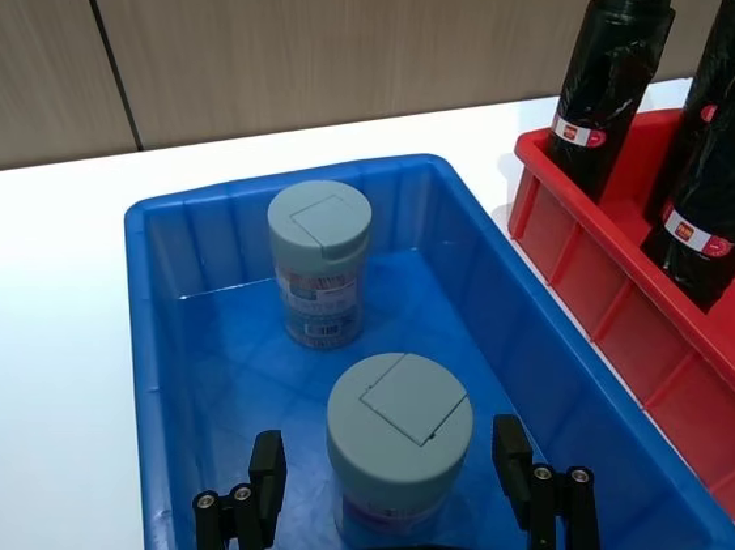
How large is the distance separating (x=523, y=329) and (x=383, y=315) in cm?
8.9

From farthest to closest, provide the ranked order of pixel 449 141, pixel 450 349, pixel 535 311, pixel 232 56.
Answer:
pixel 449 141 → pixel 232 56 → pixel 450 349 → pixel 535 311

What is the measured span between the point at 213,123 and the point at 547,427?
0.34 metres

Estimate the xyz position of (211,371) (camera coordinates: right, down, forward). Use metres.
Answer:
(-0.081, 0.050, 0.268)

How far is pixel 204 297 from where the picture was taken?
0.30m

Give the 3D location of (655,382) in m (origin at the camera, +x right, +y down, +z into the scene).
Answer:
(0.145, 0.054, 0.258)

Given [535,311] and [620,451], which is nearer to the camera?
[620,451]

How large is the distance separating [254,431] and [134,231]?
4.37 inches

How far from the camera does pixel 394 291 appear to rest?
0.31 metres

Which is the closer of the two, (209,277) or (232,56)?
(209,277)

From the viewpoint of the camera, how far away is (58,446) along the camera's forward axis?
0.798 feet

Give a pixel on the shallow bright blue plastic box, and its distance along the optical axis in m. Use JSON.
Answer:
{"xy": [162, 357], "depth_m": 0.201}

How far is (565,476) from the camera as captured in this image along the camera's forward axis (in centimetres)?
15.1

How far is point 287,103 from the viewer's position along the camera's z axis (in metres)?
0.43

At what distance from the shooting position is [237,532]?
144 millimetres

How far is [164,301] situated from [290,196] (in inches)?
3.11

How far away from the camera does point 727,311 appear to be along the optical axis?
319 millimetres

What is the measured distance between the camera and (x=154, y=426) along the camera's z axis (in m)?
0.17
